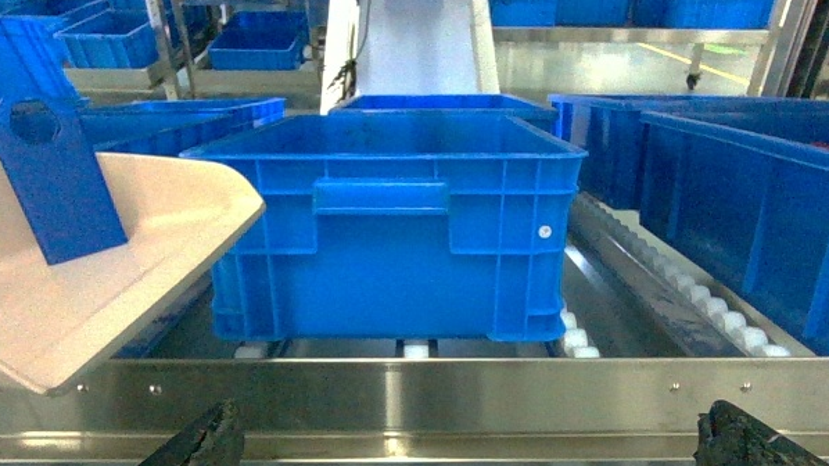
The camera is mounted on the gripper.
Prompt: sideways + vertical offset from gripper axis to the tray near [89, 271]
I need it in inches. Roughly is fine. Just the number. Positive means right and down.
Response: -8, 3

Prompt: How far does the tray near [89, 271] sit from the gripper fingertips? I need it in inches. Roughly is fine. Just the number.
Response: 12

